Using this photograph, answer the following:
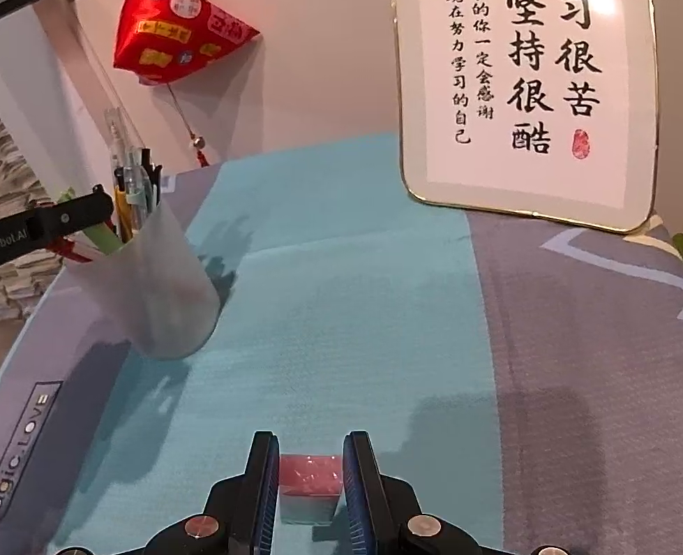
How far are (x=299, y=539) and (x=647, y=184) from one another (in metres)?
0.302

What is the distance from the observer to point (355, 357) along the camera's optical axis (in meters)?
0.239

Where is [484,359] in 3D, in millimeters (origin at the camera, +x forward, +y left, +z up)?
(218, -77, -42)

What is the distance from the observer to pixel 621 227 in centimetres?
25.4

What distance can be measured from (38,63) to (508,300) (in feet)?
2.527

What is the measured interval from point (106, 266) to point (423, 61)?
0.836 feet

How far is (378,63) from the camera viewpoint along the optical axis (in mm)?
568

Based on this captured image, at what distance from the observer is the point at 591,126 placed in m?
0.244

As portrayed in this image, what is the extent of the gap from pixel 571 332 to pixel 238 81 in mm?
596

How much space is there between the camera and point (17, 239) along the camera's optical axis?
13.4cm

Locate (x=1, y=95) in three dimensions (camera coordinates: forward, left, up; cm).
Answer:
(56.9, 62.1, 37.4)

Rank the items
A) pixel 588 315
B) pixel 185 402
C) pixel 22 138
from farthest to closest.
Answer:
1. pixel 22 138
2. pixel 185 402
3. pixel 588 315

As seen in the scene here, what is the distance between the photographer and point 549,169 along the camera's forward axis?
27.0cm

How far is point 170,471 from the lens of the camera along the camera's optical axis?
0.684 ft

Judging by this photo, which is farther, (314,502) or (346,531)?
(346,531)

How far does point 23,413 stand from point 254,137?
0.554 metres

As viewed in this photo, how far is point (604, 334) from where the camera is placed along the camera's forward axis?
20.9 centimetres

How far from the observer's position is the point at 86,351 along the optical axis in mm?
301

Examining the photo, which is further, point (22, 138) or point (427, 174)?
point (22, 138)

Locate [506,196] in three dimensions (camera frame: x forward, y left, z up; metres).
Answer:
(0.292, -0.119, 0.061)

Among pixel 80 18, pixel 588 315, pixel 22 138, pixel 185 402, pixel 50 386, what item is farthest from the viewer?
pixel 22 138

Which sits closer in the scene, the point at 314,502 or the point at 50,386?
the point at 314,502

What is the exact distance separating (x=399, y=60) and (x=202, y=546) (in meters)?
0.323
